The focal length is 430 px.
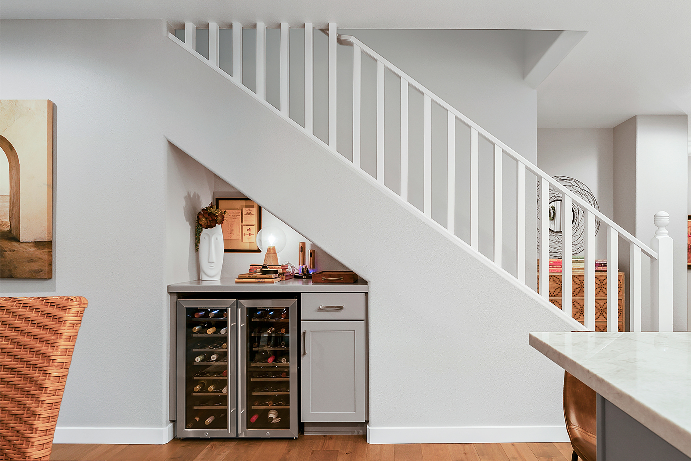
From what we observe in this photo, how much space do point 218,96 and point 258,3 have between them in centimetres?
60

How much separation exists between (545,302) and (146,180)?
2568 millimetres

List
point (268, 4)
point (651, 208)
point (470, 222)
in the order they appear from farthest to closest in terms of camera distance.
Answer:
point (651, 208), point (470, 222), point (268, 4)

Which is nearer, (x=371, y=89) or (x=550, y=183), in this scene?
(x=550, y=183)

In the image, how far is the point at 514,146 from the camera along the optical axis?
3.37 m

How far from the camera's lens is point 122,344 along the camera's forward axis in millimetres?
2697

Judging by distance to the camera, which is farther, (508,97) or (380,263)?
(508,97)

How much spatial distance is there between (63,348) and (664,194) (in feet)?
16.9

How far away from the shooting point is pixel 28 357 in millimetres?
1156

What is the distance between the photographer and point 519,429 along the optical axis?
262 centimetres

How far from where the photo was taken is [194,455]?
2490mm

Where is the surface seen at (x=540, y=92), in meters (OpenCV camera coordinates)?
(1.71, -1.20, 3.81)

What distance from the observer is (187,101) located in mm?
2740

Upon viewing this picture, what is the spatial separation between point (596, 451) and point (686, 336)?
0.40 metres

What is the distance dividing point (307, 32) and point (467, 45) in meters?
1.35

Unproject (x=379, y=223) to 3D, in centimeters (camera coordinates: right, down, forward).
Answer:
(21, -4, 269)

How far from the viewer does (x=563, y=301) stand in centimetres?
268

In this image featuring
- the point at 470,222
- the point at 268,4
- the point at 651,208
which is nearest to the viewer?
the point at 268,4

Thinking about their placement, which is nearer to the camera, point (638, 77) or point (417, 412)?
point (417, 412)

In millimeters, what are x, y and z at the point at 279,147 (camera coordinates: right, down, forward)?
(-413, -524, 2744)

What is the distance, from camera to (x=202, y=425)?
2.70 metres

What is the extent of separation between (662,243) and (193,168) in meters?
3.10

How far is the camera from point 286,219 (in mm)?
2760
